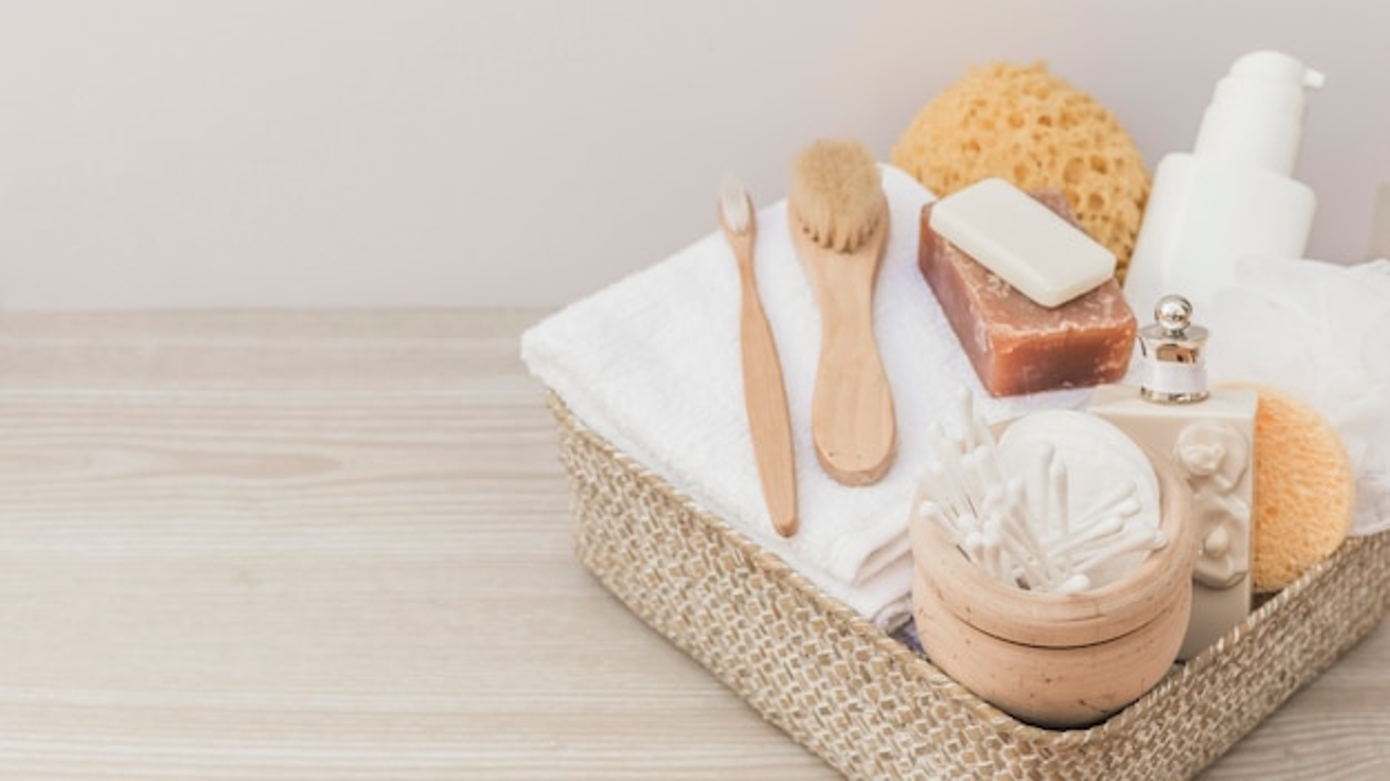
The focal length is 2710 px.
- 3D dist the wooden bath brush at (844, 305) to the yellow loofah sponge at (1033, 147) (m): 0.130
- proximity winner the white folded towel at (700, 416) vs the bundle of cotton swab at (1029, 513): bundle of cotton swab
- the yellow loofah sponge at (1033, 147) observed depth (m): 1.182
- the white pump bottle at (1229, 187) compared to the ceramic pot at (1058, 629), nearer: ceramic pot
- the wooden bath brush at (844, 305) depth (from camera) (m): 1.116
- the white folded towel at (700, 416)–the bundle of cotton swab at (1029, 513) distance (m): 0.191
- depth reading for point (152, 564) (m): 1.185
